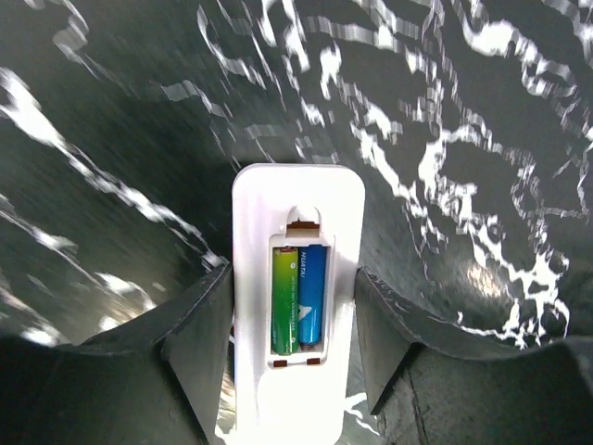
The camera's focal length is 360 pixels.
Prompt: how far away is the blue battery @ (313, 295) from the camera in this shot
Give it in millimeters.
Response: 143

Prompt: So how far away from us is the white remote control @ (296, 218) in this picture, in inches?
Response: 5.3

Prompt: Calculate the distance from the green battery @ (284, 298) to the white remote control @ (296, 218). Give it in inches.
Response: 1.3

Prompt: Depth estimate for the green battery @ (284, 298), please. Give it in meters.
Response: 0.140

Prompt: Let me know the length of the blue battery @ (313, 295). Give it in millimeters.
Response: 43

